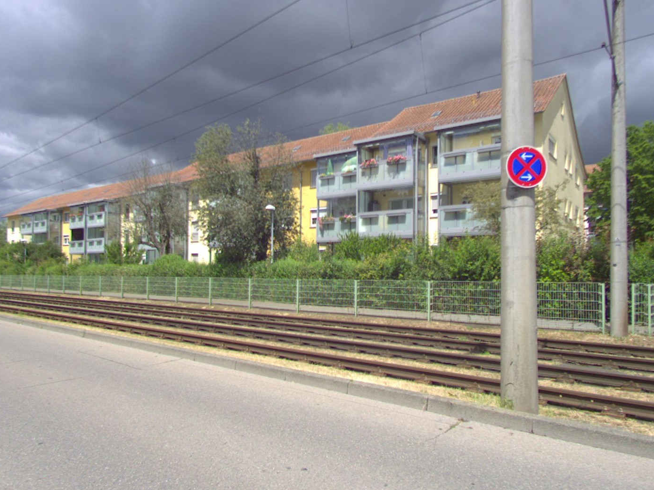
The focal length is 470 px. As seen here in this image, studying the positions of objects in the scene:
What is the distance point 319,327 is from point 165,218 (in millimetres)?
18540

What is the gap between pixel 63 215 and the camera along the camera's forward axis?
54884mm

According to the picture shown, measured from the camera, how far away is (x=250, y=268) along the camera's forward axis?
21.4 metres

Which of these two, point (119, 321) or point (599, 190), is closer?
point (119, 321)

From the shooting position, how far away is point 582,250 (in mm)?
13222

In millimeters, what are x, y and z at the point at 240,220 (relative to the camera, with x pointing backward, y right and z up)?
(-20563, -3807, 1068)

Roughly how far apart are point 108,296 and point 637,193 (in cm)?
4045

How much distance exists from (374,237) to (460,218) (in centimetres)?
417

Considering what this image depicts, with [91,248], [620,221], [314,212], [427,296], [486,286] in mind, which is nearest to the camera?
[427,296]

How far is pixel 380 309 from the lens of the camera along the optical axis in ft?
56.2

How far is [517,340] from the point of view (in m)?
10.3

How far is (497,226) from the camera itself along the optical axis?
17808 mm

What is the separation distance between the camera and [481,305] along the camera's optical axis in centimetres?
1462

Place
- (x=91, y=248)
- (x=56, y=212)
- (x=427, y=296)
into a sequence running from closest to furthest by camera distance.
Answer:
(x=427, y=296) → (x=91, y=248) → (x=56, y=212)

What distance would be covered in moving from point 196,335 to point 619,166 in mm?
40761

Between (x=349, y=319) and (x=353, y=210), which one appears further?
(x=353, y=210)

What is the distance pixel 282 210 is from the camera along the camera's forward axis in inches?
839

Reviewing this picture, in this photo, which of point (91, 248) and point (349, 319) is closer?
point (349, 319)

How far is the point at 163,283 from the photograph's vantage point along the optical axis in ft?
83.8

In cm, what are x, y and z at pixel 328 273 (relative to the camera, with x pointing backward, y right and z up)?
(-1814, 3, -108)

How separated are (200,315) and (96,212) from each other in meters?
37.3

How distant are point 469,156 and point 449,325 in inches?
475

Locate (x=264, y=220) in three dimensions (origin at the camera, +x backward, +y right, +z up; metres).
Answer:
(-21.40, -2.89, 1.10)
